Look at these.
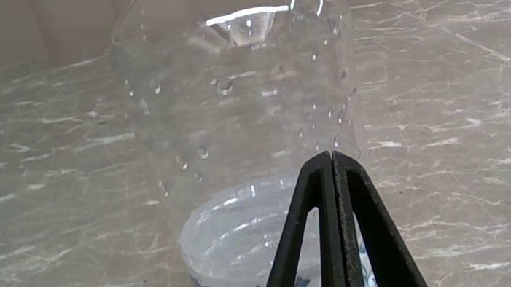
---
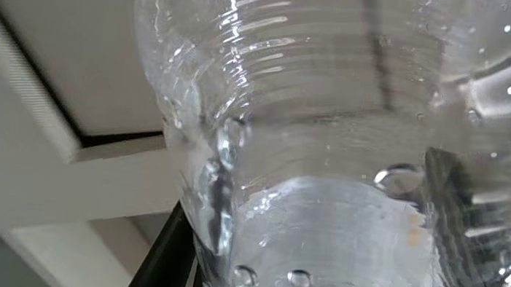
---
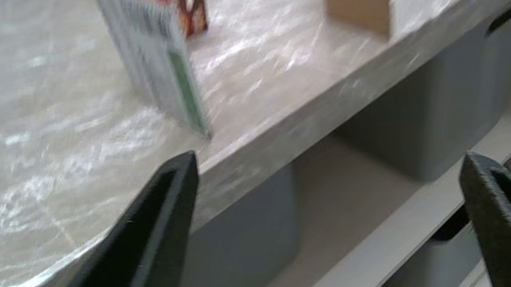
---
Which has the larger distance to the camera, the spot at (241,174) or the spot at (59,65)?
the spot at (59,65)
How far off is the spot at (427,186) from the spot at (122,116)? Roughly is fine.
about 60 cm
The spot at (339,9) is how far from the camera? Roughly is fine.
about 36 cm
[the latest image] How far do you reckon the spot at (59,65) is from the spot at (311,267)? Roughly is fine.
about 46 cm
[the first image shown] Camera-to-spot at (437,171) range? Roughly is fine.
about 30 cm
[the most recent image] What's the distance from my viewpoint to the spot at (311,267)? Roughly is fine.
about 70 cm
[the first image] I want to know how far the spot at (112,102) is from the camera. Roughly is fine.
about 45 cm
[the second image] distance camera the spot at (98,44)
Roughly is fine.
about 26 cm
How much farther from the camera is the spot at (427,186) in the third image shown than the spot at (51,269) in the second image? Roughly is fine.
33 cm
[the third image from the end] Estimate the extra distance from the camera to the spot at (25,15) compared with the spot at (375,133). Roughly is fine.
about 14 cm
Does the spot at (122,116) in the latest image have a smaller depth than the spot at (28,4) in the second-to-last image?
no
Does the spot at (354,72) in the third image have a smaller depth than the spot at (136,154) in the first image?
yes
